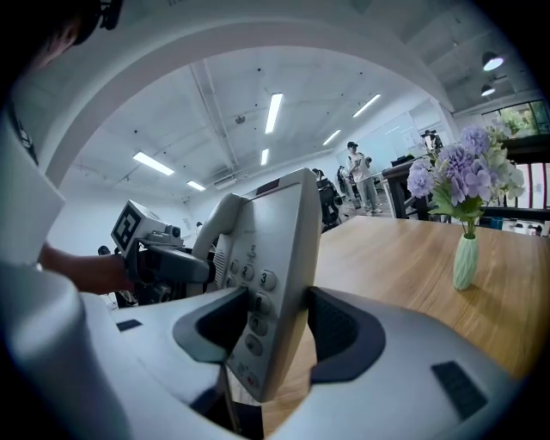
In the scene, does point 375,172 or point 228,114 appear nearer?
point 228,114

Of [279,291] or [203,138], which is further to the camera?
[203,138]

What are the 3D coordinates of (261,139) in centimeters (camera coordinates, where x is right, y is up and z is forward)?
(-53.6, 284.4, 399.2)

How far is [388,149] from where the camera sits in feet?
11.029

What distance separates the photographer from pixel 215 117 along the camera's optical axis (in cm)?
218.9

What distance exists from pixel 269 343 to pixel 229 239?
9.6cm

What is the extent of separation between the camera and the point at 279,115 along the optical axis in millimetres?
3090

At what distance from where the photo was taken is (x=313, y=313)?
3.12 inches

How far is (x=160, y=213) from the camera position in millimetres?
3335

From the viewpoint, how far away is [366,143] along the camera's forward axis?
158.53 inches

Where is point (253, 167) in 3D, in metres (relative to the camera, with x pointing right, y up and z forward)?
(-0.997, 2.363, 5.238)

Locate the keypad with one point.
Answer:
[256, 296]

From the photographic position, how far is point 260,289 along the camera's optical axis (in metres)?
0.090

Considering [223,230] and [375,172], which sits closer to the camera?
[223,230]

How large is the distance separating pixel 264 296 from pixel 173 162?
4.337 metres

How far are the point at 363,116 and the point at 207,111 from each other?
5.281 metres

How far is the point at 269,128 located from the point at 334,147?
15.598ft

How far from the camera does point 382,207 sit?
2865mm
